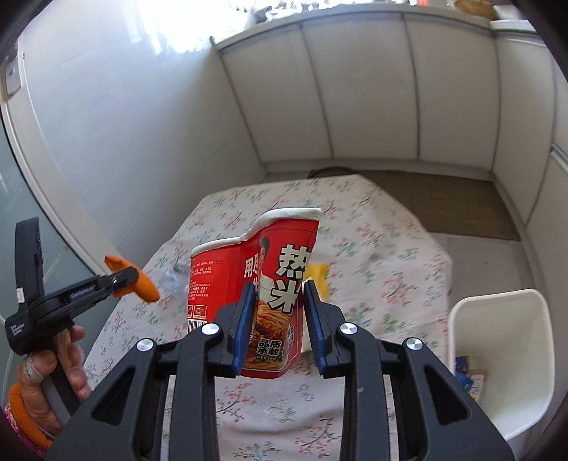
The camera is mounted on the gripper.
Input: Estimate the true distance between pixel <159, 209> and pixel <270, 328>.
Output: Roughly 683 millimeters.
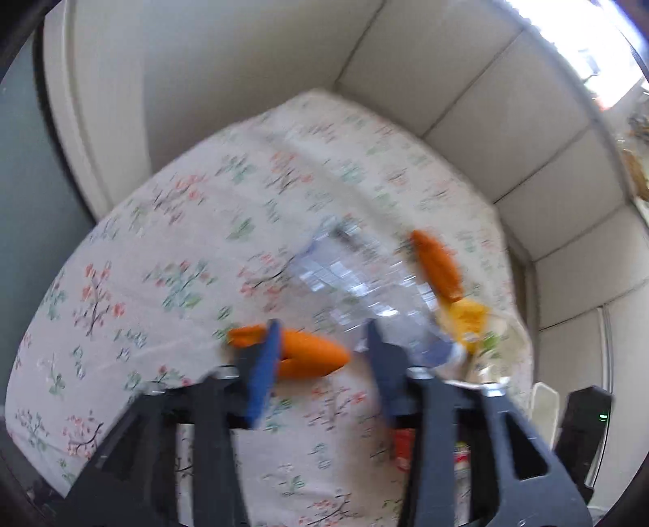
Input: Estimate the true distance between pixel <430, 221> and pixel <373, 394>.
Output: Roughly 224 millimeters.
